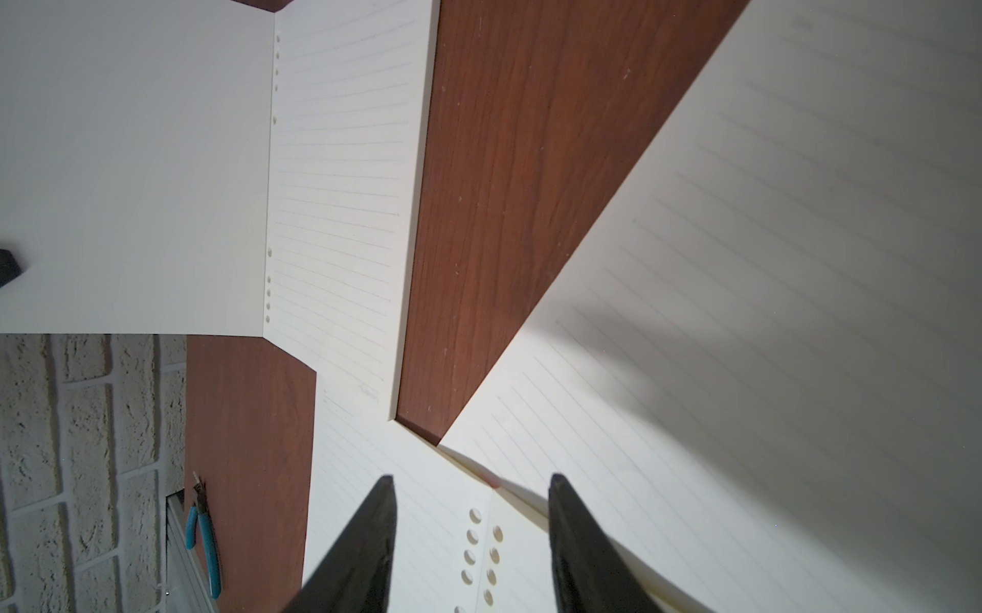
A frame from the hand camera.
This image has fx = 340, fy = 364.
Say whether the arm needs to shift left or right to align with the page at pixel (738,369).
right
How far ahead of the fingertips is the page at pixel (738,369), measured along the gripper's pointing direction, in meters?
0.012
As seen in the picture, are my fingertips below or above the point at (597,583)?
above
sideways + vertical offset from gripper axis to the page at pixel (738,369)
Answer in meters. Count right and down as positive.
0.068, -0.033
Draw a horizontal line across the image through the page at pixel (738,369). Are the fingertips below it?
yes
